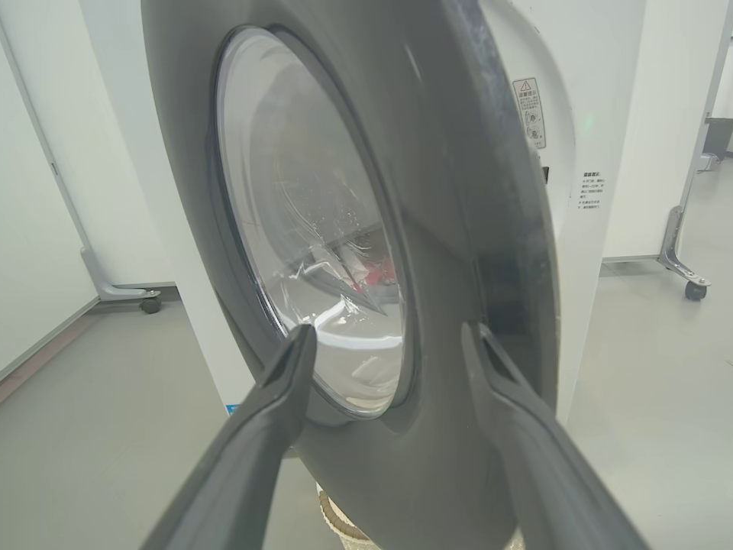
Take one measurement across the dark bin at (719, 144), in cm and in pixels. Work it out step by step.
True span ≈ 27.7 cm
Edge pixels: (718, 160), (722, 118)
Span in the image = √((722 - 718)² + (160 - 118)²) = 42 px
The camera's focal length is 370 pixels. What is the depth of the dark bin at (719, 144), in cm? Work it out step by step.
Depth = focal length · true span / span in the image = 370 · 27.7 / 42 = 244.0 cm
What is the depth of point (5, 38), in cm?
80.8
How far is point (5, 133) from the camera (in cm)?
82.7
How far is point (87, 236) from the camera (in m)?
1.054
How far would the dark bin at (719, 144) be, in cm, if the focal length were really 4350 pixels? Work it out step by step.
Depth = focal length · true span / span in the image = 4350 · 27.7 / 42 = 2868.9 cm
